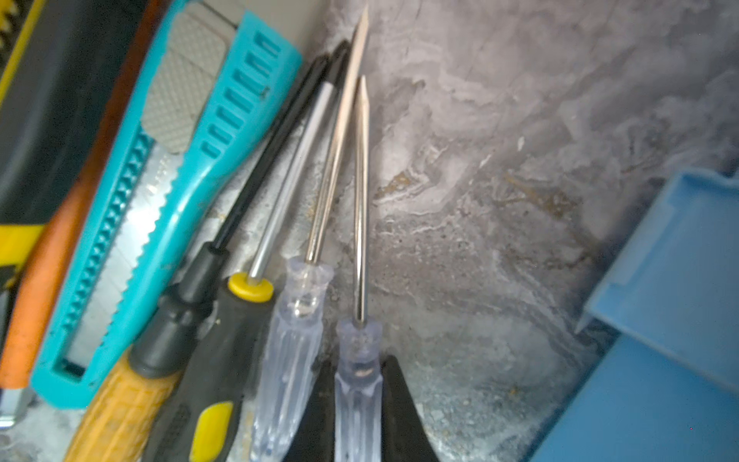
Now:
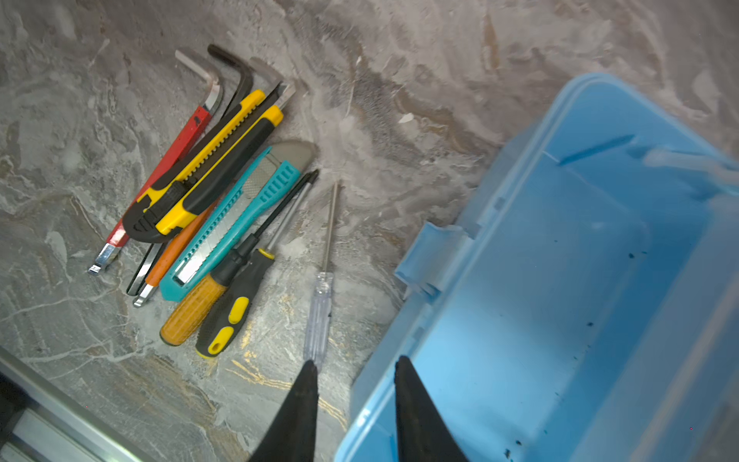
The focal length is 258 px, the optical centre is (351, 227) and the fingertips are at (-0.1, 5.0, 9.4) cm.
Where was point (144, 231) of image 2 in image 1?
out of view
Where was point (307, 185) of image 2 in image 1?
[324, 92]
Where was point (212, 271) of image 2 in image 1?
[132, 350]
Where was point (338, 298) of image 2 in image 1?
[428, 349]
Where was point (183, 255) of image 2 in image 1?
[57, 319]
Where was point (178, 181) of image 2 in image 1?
out of view
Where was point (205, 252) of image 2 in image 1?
[107, 303]
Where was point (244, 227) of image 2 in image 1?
[180, 231]
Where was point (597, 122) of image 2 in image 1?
out of view
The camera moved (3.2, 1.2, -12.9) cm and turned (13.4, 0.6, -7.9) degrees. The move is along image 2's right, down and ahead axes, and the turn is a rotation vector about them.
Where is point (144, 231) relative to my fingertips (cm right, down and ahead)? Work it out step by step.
In image 1: out of view, so can't triangulate
Depth by eye: about 18.9 cm
Right of the camera = (x - centre x) * depth / focal length = (144 - 351) * 18.9 / 258 = -15.2 cm
Down from the camera = (y - centre y) * depth / focal length = (231 - 227) * 18.9 / 258 = 0.3 cm
Offset = (right, down, depth) - fingertips = (-15.2, 0.3, 18.9) - (-0.1, 5.0, 9.4) = (-15.1, -4.7, 9.5) cm
Between the fingers? no
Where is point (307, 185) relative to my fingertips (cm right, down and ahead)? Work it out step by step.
In image 1: (324, 92)
Lens distortion: small
Corrected for the turn = (324, 92) rotated by (-13.4, -0.6, 7.9) degrees = (337, 159)
Parallax in x = 337 - 307 = 30 px
Pixels from centre = 337 - 351 = -14 px
Depth = (focal length * move right - pixels from centre * move ahead) / parallax = (258 * 3.2 - (-14) * (-12.9)) / 30 = (825.6 - 180.6) / 30 = 645 / 30 = 21.5 cm
Right of the camera: about -3.7 cm
Down from the camera: about -3.3 cm
Offset = (right, down, depth) - fingertips = (-3.7, -3.3, 21.5) - (-0.1, 5.0, 9.4) = (-3.6, -8.3, 12.1) cm
Between the fingers? no
